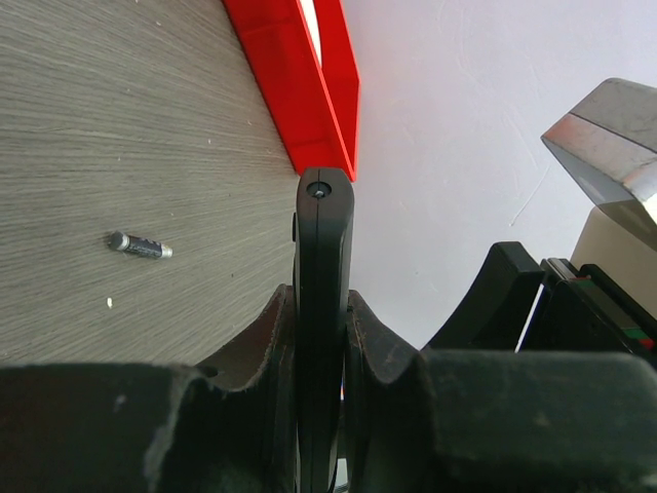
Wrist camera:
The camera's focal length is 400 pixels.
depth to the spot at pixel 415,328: 77 cm.
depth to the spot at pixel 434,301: 75 cm.
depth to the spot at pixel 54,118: 20 cm.
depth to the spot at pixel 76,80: 21 cm.
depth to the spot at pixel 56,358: 18 cm.
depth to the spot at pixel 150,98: 27 cm.
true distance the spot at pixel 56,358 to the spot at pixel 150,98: 18 cm.
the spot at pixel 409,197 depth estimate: 73 cm.
